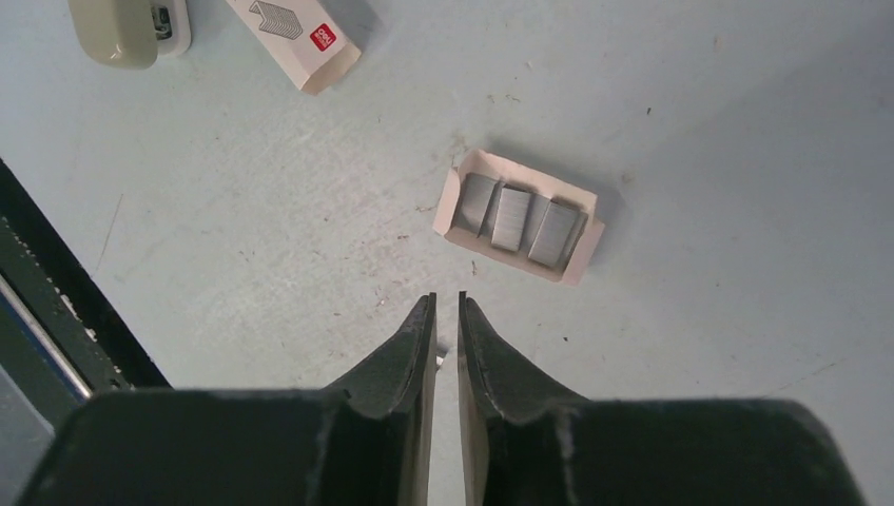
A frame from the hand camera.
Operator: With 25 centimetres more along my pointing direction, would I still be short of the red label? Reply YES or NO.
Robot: NO.
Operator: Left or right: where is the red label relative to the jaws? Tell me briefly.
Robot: The red label? left.
